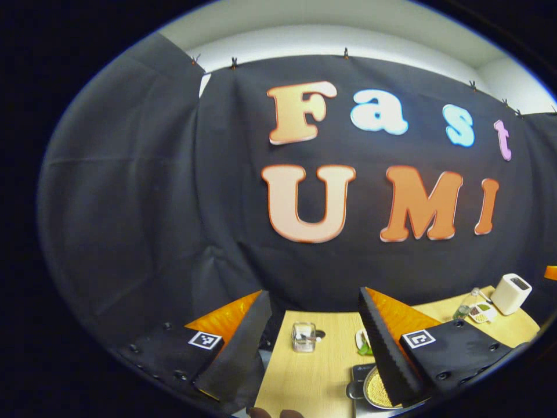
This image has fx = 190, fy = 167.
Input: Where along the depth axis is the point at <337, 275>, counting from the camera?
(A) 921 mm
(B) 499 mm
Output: (B)
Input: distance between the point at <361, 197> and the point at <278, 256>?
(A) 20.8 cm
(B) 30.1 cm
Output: (B)
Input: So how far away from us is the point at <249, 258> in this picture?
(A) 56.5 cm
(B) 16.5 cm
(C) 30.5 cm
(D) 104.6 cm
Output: (A)
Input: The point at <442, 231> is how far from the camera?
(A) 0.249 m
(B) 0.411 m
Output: (B)
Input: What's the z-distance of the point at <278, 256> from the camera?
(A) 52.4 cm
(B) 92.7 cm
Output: (A)
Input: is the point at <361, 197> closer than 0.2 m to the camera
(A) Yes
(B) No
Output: (B)
